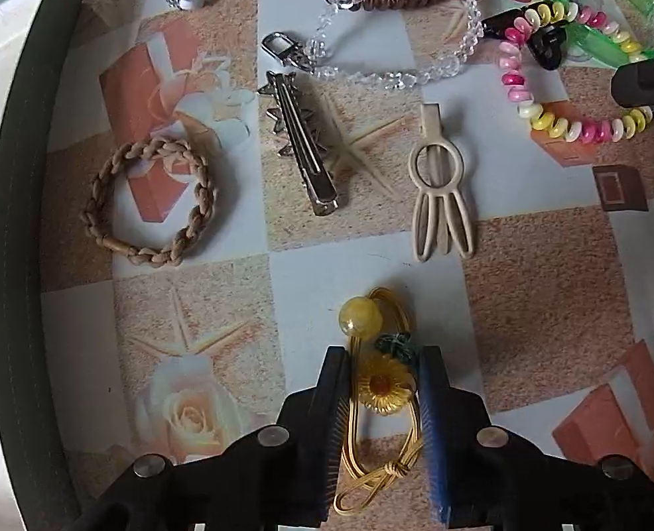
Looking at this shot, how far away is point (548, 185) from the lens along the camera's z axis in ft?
0.431

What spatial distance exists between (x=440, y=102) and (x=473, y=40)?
34 millimetres

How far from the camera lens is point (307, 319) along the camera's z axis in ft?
0.436

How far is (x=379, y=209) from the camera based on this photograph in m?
0.136

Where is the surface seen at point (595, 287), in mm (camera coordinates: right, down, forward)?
(95, 9, 123)

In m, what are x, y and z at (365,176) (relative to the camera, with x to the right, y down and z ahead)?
(0.013, -0.031, 0.139)

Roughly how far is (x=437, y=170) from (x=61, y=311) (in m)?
0.159

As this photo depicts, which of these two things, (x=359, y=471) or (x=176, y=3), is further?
(x=176, y=3)

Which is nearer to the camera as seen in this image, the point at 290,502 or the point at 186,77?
the point at 290,502

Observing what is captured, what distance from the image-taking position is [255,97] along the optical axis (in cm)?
15.0

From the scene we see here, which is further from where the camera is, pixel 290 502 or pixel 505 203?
pixel 505 203

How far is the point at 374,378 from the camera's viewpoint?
0.375 ft

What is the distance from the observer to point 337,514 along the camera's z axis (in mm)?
121

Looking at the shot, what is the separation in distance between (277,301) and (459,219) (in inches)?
2.65

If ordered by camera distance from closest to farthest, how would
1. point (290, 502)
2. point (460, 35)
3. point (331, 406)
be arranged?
point (290, 502), point (331, 406), point (460, 35)

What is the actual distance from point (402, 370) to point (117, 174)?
0.437ft

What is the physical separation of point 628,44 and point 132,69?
8.96 inches

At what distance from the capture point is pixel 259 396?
0.131m

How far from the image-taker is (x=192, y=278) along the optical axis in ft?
0.459

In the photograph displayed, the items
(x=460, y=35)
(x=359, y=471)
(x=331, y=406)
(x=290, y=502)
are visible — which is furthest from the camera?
(x=460, y=35)

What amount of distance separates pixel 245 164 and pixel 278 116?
0.071ft

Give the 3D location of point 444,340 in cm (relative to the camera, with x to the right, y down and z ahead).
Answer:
(3.7, 2.4, 12.7)

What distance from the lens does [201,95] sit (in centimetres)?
15.3
